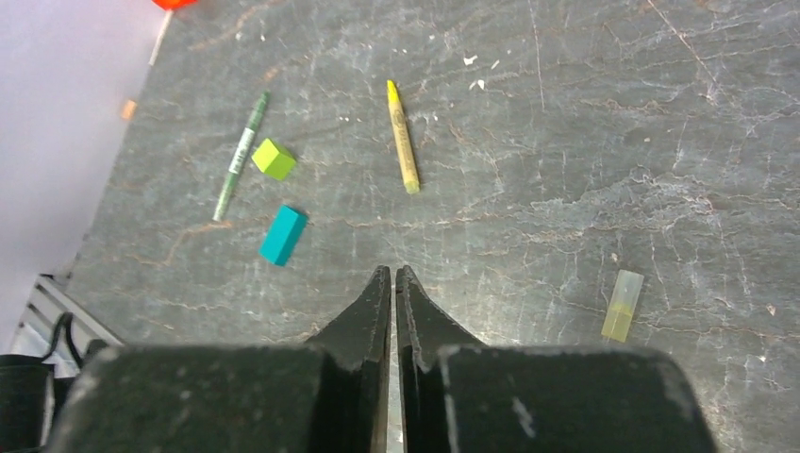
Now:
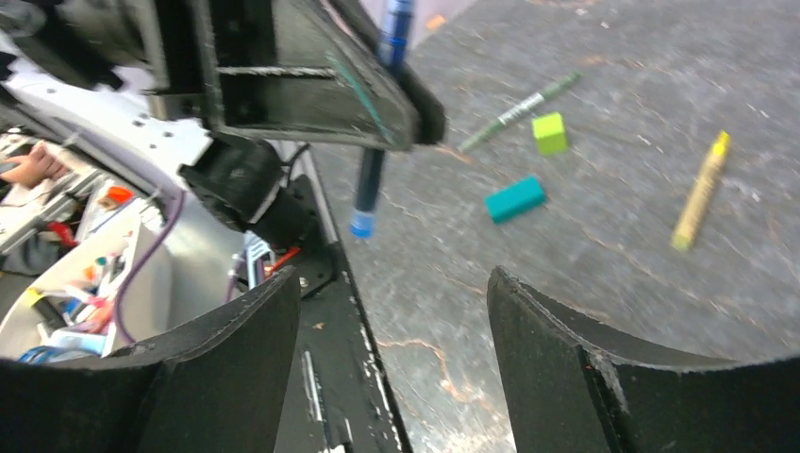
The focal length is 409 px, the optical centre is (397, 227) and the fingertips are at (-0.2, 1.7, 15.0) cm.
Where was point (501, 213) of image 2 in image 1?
[279, 254]
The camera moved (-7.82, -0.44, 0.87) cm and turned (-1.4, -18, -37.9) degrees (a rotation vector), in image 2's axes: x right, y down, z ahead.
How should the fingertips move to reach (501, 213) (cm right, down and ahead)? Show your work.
In image 1: (279, 254)
Lens distortion: small
Corrected for the turn = (279, 254) rotated by (1.4, 18, 37.9) degrees = (413, 209)
Disparity in x = 413 - 501 = -88 px
Pixels from centre = 413 - 397 = 16 px
Depth = (focal length * move right - pixels from centre * move ahead) / disparity = (409 * (-7.82) - 16 * 0.87) / (-88) = (-3198.38 - 13.92) / (-88) = -3212.3 / (-88) = 36.5 cm
Right of the camera = (x - centre x) * depth / focal length = (501 - 397) * 36.5 / 409 = 9.3 cm
Down from the camera = (y - centre y) * depth / focal length = (213 - 227) * 36.5 / 409 = -1.2 cm
From the fingertips = (right, down, depth) - fingertips = (9.3, -1.2, 36.5) - (-0.2, 1.7, 15.0) = (9.5, -2.9, 21.5) cm
Between the fingers? no
